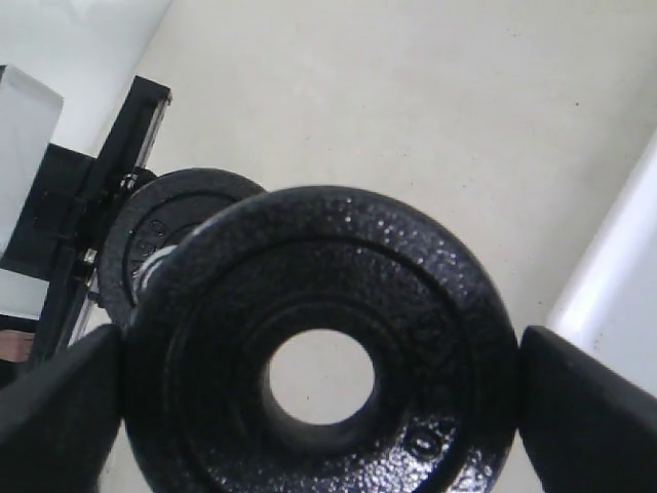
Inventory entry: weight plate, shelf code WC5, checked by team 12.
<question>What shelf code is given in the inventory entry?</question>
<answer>The shelf code is WC5.</answer>
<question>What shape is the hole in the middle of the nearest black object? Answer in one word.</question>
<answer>Round</answer>
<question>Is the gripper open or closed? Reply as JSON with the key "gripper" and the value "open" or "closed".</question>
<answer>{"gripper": "open"}</answer>
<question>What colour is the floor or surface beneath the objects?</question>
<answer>Beige or light grey</answer>
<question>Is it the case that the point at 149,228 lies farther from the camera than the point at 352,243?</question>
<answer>Yep.</answer>
